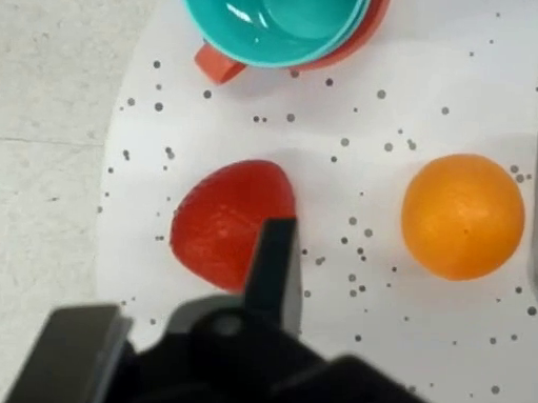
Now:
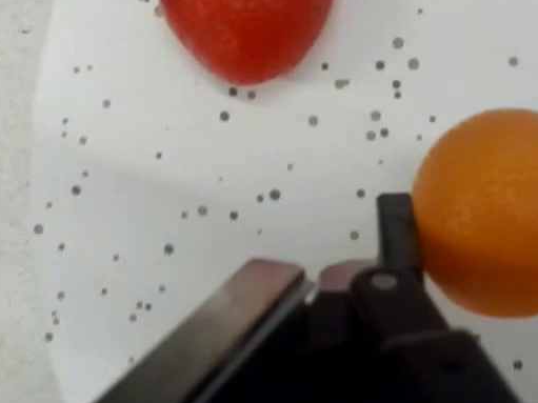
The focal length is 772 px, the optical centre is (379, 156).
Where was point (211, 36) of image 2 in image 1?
[214, 270]
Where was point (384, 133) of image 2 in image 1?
[362, 288]
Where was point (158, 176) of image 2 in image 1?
hidden
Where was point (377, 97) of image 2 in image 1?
[349, 264]
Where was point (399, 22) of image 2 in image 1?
[349, 206]
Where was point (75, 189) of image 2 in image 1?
hidden
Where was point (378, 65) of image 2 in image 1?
[343, 241]
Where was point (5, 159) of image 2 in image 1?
hidden
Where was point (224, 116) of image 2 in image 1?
hidden
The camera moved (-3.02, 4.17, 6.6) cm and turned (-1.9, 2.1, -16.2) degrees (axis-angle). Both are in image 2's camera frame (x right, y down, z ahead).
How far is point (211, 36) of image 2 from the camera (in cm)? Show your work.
Match in image 1: (214, 270)
Lens distortion: small
With the camera's turn undone = (214, 270) rotated by (1.9, -2.1, 16.2) degrees = (163, 190)
Parallax in y = 190 - 36 = 154 px
Pixels from centre = 190 - 156 = 34 px
Depth = (focal length * move down - pixels from centre * move ahead) / parallax = (772 * 4.17 - 34 * 6.6) / 154 = (3219.24 - 224.4) / 154 = 2994.84 / 154 = 19.4 cm
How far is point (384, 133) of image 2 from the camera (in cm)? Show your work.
Match in image 1: (362, 288)
Lens distortion: small
With the camera's turn undone = (362, 288) rotated by (1.9, -2.1, 16.2) degrees = (302, 248)
Parallax in y = 248 - 133 = 115 px
Pixels from centre = 248 - 156 = 92 px
Depth = (focal length * move down - pixels from centre * move ahead) / parallax = (772 * 4.17 - 92 * 6.6) / 115 = (3219.24 - 607.2) / 115 = 2612.04 / 115 = 22.7 cm
